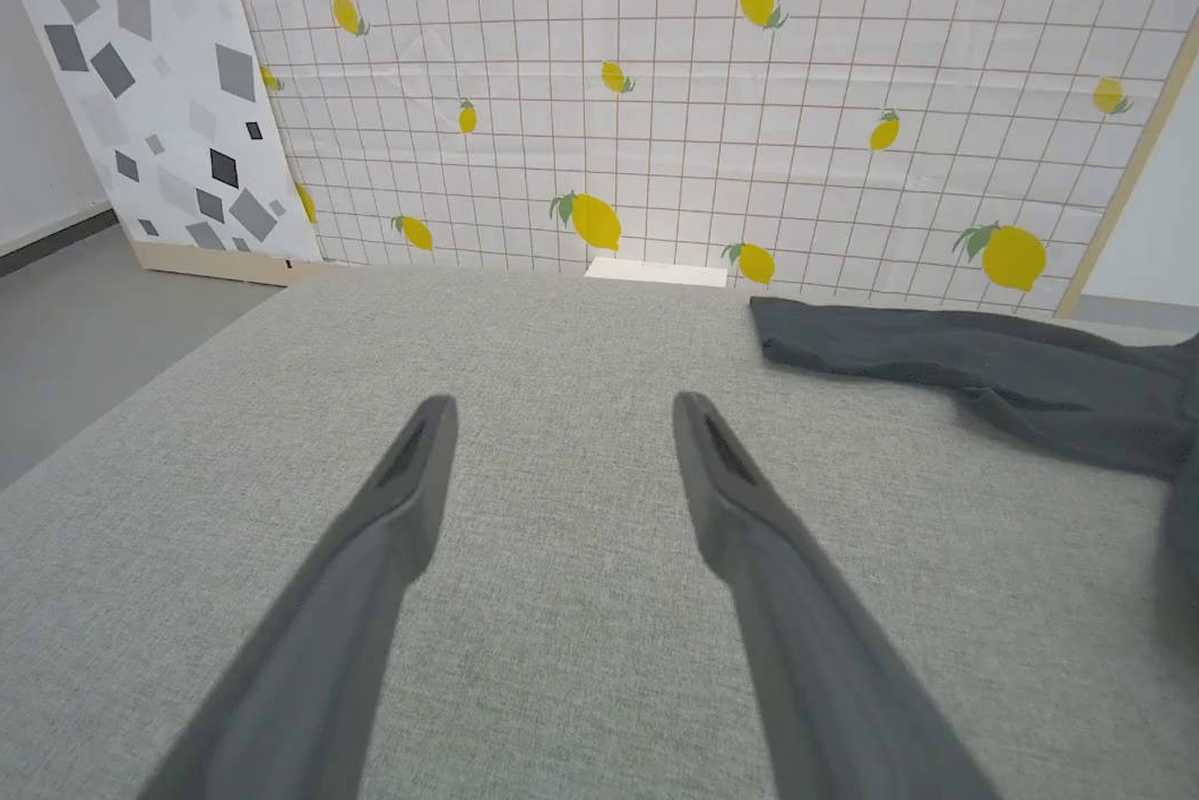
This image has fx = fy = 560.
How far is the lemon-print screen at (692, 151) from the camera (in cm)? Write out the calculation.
Real size ≈ 126.8 cm
Edge pixels: (284, 151), (1133, 151)
Size in pixels = 1133 − 284 = 849 px
Depth = focal length × real size ÷ size in pixels = 560 × 126.8 ÷ 849 = 83.6 cm
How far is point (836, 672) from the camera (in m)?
0.063
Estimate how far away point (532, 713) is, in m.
0.168
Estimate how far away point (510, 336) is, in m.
0.342
